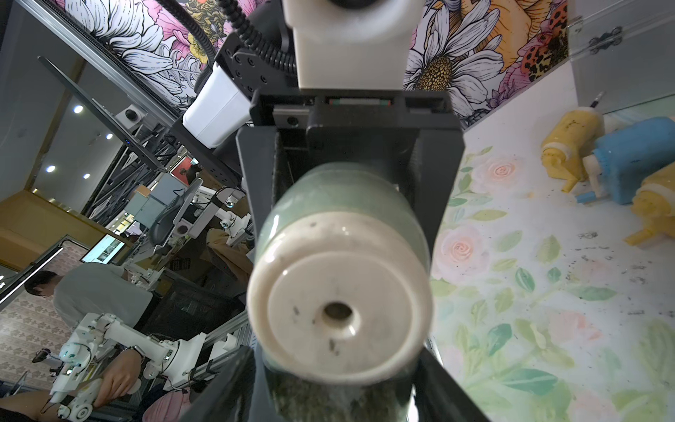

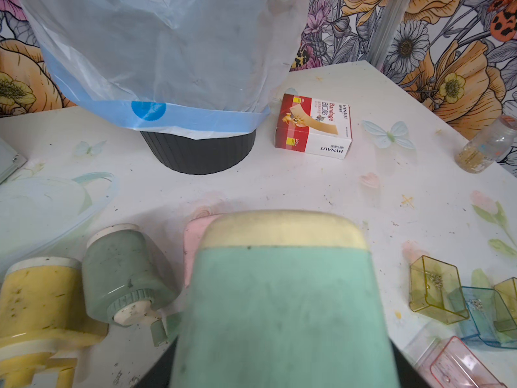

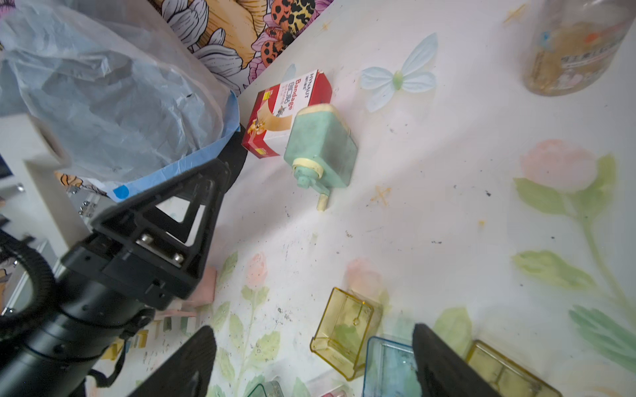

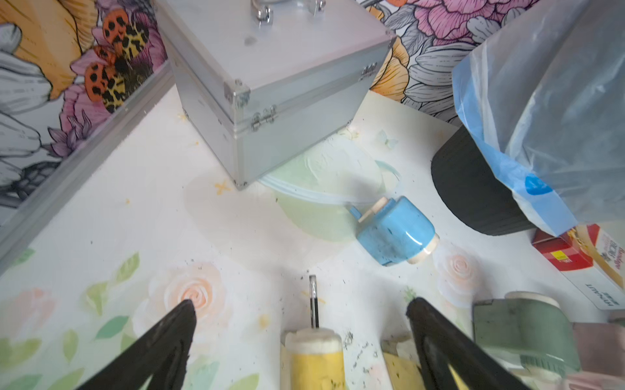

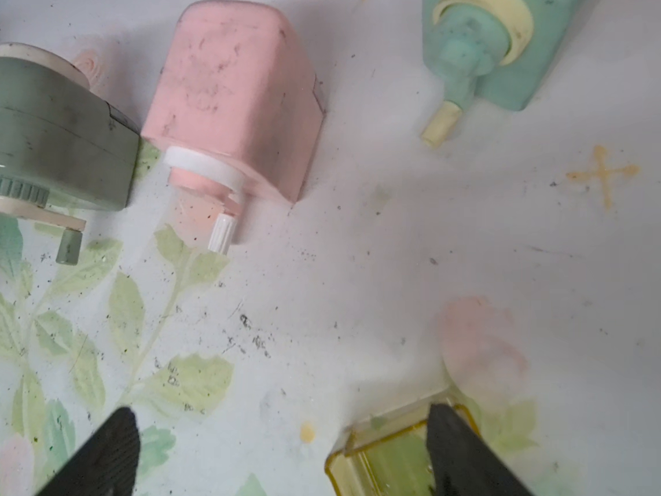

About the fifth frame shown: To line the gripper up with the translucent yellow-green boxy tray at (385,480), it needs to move 4.5 cm right.
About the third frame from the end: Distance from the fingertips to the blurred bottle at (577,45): 25.7 cm.
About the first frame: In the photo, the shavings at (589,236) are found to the right of the gripper.
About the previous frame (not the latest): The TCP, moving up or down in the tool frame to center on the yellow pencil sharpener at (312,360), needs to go 10.5 cm down.
